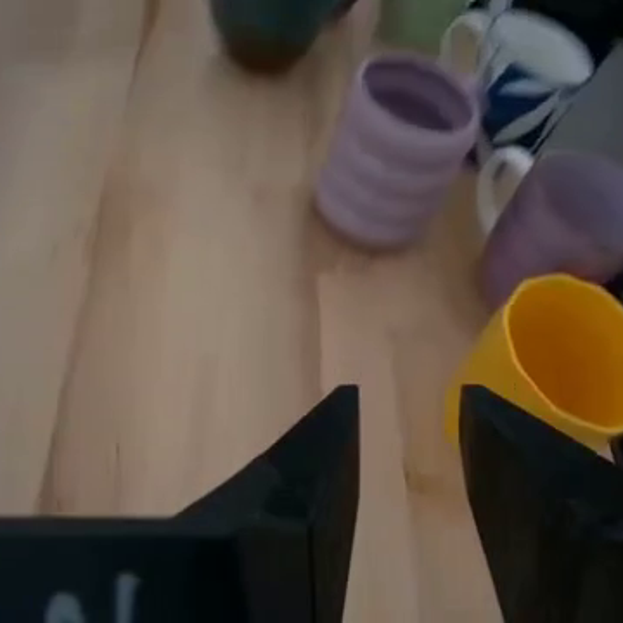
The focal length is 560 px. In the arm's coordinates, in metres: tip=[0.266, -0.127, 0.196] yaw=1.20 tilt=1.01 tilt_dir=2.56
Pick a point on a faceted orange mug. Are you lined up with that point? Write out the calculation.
Faceted orange mug: pixel (565, 362)
Spot straight below the gripper: (252, 595)
Error right in the image: about 0.158 m
Error up in the image: about 0.123 m
Image right, in the arm's axes = (cos(yaw), sin(yaw)) = (cos(1.20), sin(1.20)) = (0.362, 0.932)
Image up, in the arm's axes = (-sin(yaw), cos(yaw)) = (-0.932, 0.362)
Move = error right * image right + error up * image up = 0.158 * (0.362, 0.932) + 0.123 * (-0.932, 0.362) = (-0.057, 0.192) m
Target = tip + move = (0.266, -0.127) + (-0.057, 0.192) = (0.209, 0.065) m
Length of the move = sqrt((-0.057)^2 + 0.192^2) = 0.200 m
Lined up (within 0.02 m)? 0.200 >= 0.02, so no
